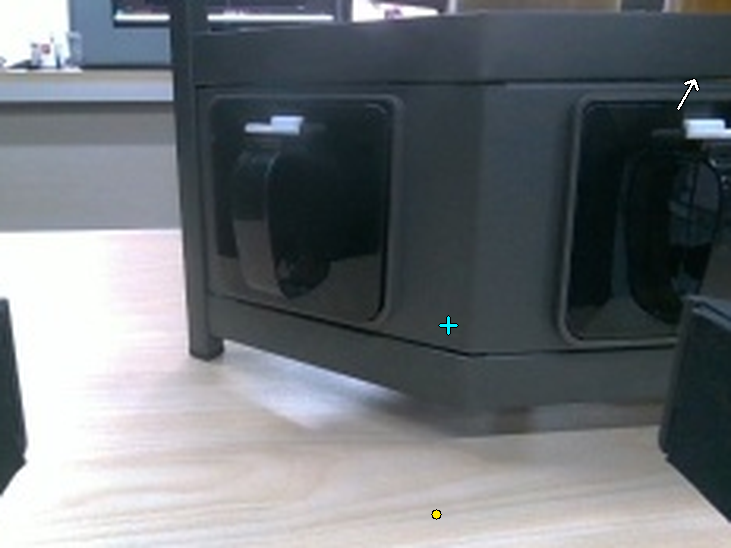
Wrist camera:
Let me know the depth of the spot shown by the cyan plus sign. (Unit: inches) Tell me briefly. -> Roughly 10.7 inches from the viewpoint.
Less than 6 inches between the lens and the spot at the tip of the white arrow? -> No
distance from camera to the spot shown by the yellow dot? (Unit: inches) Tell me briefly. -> About 9.5 inches from the camera.
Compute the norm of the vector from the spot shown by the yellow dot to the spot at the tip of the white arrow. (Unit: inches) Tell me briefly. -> About 7.1 inches apart.
